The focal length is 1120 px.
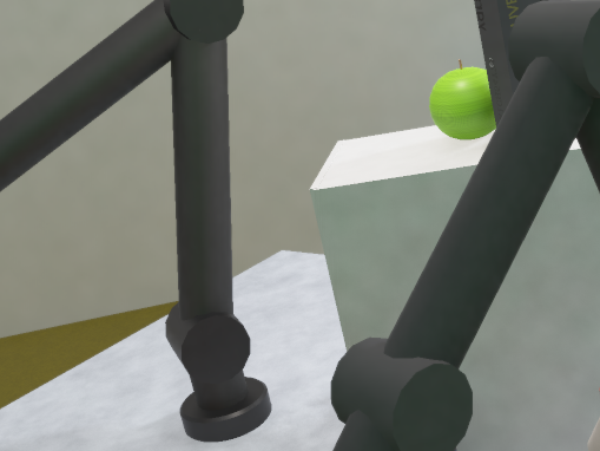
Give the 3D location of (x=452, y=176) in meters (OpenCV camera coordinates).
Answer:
(0.147, -0.047, 1.078)

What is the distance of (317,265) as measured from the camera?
6.639 feet

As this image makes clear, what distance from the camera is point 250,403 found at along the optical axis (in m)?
1.480

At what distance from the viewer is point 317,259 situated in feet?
6.737

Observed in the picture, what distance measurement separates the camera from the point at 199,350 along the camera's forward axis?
1.436 meters

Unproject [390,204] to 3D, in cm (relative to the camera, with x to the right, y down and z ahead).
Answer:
(9.0, -2.0, 110.0)

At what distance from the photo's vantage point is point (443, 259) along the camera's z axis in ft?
2.221

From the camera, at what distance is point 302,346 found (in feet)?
5.579

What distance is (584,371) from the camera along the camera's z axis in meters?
1.122

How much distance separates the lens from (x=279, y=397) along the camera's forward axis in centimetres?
155.6

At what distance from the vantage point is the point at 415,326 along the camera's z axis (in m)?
0.672
